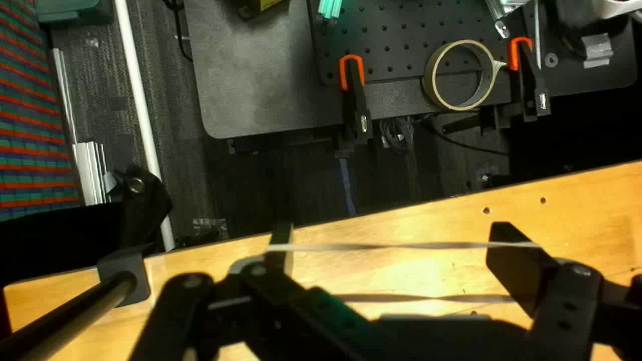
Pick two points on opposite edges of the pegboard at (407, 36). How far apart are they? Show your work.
Actual size ≈ 26.0 cm
Opposite edges: (313, 44), (496, 30)
Size in the image = sqrt((496 - 313)^2 + (44 - 30)^2) = 184 px
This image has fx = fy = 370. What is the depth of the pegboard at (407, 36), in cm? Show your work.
Distance from the camera = focal length * actual size / size in the image = 370 * 26.0 / 184 = 52.3 cm
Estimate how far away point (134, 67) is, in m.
1.155
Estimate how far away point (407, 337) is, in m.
0.086
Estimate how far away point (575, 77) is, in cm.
54.3
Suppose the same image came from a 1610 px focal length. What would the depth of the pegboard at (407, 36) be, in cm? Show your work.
Distance from the camera = focal length * actual size / size in the image = 1610 * 26.0 / 184 = 227.5 cm
